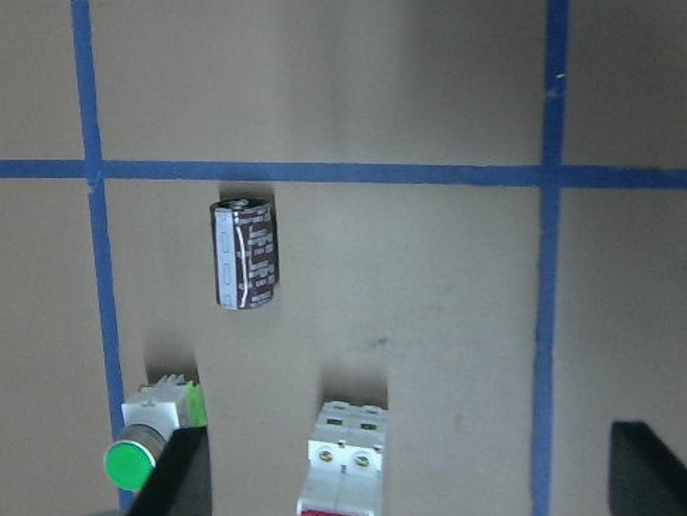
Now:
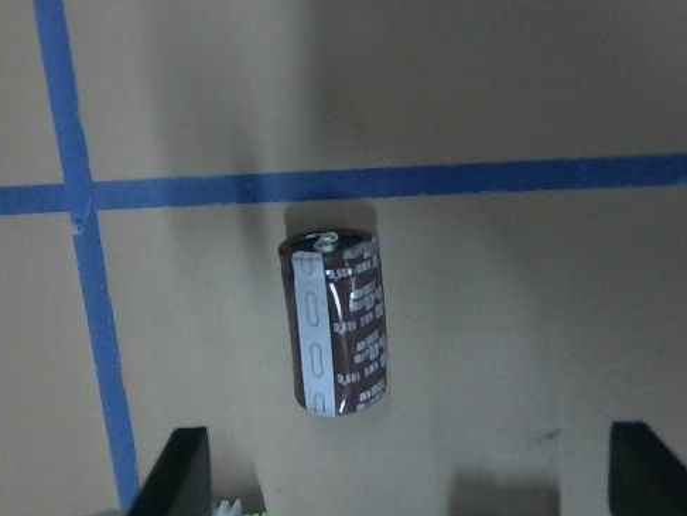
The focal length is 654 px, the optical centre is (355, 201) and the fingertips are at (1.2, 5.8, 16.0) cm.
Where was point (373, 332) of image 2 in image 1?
[264, 260]
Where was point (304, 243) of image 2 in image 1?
[225, 204]
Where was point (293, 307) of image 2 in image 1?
[215, 241]
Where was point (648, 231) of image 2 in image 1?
[439, 212]
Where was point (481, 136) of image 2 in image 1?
[338, 146]
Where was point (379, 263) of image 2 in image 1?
[272, 220]
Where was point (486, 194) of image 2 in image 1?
[341, 182]
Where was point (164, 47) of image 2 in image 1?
[152, 81]
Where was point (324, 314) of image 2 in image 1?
[232, 245]
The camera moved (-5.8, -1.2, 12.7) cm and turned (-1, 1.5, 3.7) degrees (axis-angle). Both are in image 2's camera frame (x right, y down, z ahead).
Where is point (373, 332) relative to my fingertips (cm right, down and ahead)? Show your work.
Same point in image 1: (264, 260)
Lens distortion: small
With the camera's turn undone = (264, 260) rotated by (1, -1.5, -3.7) degrees = (250, 255)
Parallax in x = 250 - 373 = -123 px
Pixels from centre = 250 - 355 = -105 px
Depth = (focal length * move right - pixels from centre * move ahead) / parallax = (654 * (-5.8) - (-105) * 12.7) / (-123) = (-3793.2 - (-1333.5)) / (-123) = -2459.7 / (-123) = 20.0 cm
Right of the camera = (x - centre x) * depth / focal length = (373 - 355) * 20.0 / 654 = 0.6 cm
Down from the camera = (y - centre y) * depth / focal length = (332 - 201) * 20.0 / 654 = 4.0 cm
Offset = (right, down, depth) - fingertips = (0.6, 4.0, 20.0) - (1.2, 5.8, 16.0) = (-0.6, -1.8, 4.0) cm
If I closed now, would that point be between the fingertips? no
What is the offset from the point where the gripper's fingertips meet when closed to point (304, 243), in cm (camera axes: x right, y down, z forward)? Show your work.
Same point in image 1: (225, 204)
Lens distortion: small
With the camera's turn undone = (225, 204) rotated by (1, -1.5, -3.7) degrees = (207, 202)
Parallax in x = 207 - 304 = -97 px
Pixels from centre = 207 - 355 = -148 px
Depth = (focal length * move right - pixels from centre * move ahead) / parallax = (654 * (-5.8) - (-148) * 12.7) / (-97) = (-3793.2 - (-1879.6)) / (-97) = -1913.6 / (-97) = 19.7 cm
Right of the camera = (x - centre x) * depth / focal length = (304 - 355) * 19.7 / 654 = -1.5 cm
Down from the camera = (y - centre y) * depth / focal length = (243 - 201) * 19.7 / 654 = 1.3 cm
Offset = (right, down, depth) - fingertips = (-1.5, 1.3, 19.7) - (1.2, 5.8, 16.0) = (-2.7, -4.5, 3.7) cm
If I closed now, would that point be between the fingertips? no
